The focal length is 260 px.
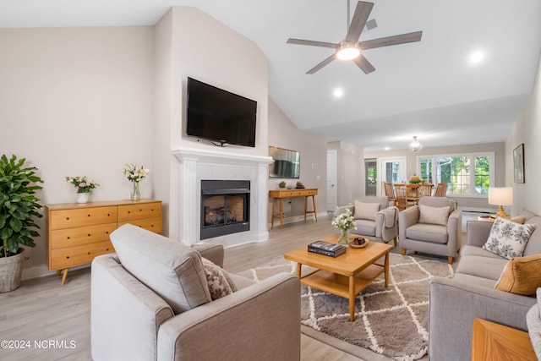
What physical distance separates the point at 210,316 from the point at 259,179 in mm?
3631

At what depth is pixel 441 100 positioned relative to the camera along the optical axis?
14.7 ft

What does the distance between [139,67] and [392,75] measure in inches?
157

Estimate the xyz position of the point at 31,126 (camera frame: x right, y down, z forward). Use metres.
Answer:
(-2.61, -0.59, 2.85)

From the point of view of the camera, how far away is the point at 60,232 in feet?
8.56

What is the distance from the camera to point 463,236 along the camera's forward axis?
4.73m

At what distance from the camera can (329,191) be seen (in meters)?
8.48

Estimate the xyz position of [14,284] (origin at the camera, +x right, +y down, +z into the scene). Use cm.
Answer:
(-246, 100, 250)

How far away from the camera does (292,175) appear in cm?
649

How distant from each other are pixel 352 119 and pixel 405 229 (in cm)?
288

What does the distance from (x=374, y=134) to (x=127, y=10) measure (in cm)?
604

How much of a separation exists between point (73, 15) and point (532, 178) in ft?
19.4

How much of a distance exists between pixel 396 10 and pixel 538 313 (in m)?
3.76

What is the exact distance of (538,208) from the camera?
10.0 ft

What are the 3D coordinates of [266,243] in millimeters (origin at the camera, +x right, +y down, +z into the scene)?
(-64, 1056, 4398)

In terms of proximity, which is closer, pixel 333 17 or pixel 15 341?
pixel 15 341

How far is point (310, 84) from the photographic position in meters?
5.16

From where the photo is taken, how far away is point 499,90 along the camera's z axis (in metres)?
3.95

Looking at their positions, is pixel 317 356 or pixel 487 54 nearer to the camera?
pixel 317 356

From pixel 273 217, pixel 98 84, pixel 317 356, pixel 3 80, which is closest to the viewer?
pixel 317 356

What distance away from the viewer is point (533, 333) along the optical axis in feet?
3.30

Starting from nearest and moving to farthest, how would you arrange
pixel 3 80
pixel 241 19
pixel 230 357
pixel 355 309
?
pixel 230 357, pixel 355 309, pixel 3 80, pixel 241 19

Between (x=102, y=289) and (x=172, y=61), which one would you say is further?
(x=172, y=61)
